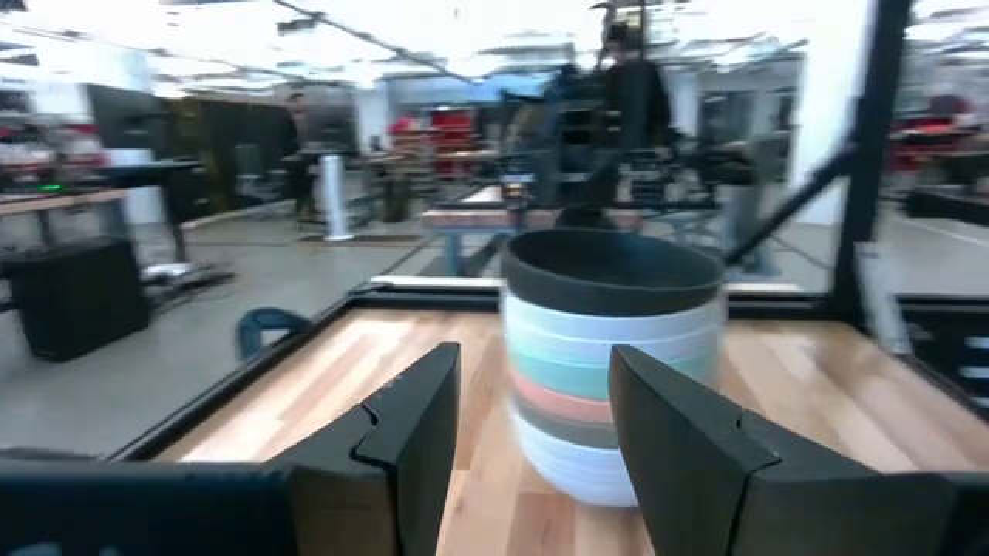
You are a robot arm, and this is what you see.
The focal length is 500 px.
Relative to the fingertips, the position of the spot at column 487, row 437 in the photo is lower.
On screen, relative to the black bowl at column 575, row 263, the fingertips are lower.
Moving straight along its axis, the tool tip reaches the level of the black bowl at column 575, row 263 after 11 in.
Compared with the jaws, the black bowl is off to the right.
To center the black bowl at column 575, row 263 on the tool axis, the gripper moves 2 in right and 3 in down.
